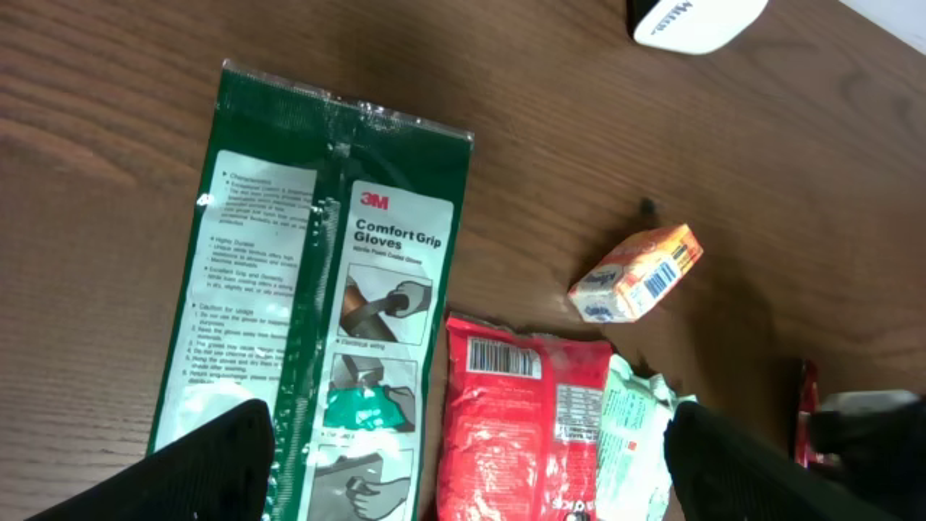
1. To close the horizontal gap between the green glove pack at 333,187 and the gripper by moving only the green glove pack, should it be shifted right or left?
right
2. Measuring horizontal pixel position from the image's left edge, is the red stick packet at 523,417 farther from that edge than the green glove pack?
yes
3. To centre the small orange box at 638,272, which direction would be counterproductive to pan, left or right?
left
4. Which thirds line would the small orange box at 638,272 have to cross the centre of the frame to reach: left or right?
left
